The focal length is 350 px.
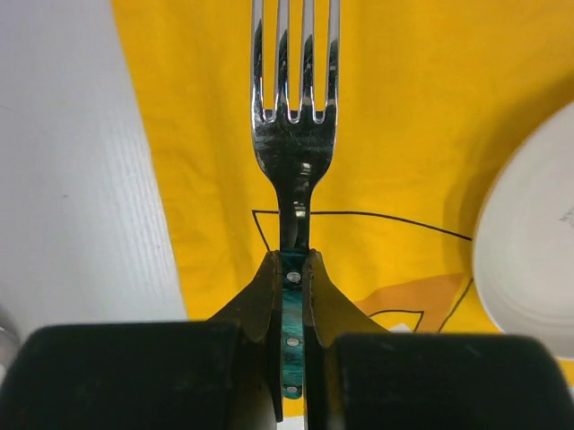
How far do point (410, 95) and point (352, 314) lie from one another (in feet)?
0.545

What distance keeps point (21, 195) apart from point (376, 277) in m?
0.242

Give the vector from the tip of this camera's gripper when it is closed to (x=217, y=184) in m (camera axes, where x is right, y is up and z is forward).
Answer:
(-0.048, 0.039, 0.073)

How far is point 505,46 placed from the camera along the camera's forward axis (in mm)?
199

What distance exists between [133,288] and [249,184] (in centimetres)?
11.5

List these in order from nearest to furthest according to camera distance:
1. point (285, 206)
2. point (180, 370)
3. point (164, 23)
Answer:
point (180, 370) < point (285, 206) < point (164, 23)

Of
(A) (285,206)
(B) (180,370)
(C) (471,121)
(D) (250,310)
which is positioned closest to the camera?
(B) (180,370)

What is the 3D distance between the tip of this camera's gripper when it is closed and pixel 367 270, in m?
0.113

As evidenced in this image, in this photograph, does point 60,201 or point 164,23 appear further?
point 60,201

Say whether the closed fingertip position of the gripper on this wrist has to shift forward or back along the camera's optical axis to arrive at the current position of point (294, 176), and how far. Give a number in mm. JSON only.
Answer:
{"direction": "back", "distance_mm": 22}

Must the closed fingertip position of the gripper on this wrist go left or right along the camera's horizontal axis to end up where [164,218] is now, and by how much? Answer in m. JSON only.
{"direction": "left", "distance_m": 0.084}

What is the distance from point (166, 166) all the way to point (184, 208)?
0.029 metres

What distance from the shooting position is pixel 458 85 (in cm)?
20.6

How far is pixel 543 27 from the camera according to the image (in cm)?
19.6

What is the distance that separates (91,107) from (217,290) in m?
0.142

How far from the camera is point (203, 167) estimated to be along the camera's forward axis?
0.218 m

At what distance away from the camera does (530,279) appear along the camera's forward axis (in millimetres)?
251

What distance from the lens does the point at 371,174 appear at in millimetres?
223

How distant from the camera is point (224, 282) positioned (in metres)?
0.247

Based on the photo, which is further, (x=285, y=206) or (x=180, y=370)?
(x=285, y=206)

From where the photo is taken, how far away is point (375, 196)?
0.750 feet

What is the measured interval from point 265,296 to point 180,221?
15.2 centimetres

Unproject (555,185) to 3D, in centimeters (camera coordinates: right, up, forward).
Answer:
(17.2, 1.9, 22.6)

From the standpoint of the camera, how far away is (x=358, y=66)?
200mm

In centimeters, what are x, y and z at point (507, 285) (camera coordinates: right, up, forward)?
(15.4, -5.0, 24.8)

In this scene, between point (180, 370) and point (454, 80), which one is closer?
point (180, 370)

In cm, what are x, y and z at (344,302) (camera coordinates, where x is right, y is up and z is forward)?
(1.4, -2.3, 9.1)
